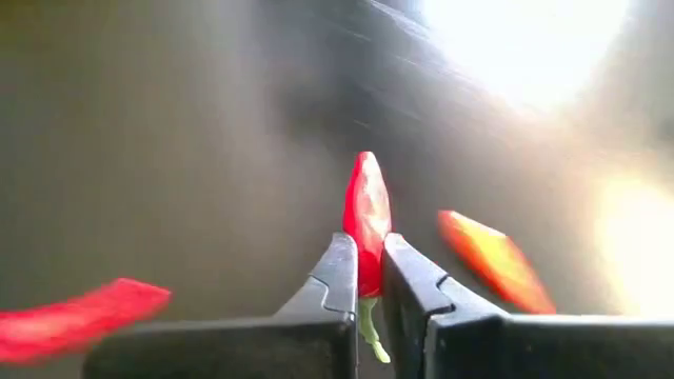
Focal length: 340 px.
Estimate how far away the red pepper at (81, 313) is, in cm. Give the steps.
Real size ~ 1.8 cm
Endpoints: (77, 298), (89, 341)
Size in the image = sqrt((89 - 77)**2 + (341 - 298)**2) = 45 px
Depth = focal length * real size / size in the image = 340 * 1.8 / 45 = 13.6 cm
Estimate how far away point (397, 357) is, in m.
0.079
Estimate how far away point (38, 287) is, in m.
0.139
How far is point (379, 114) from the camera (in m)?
0.195
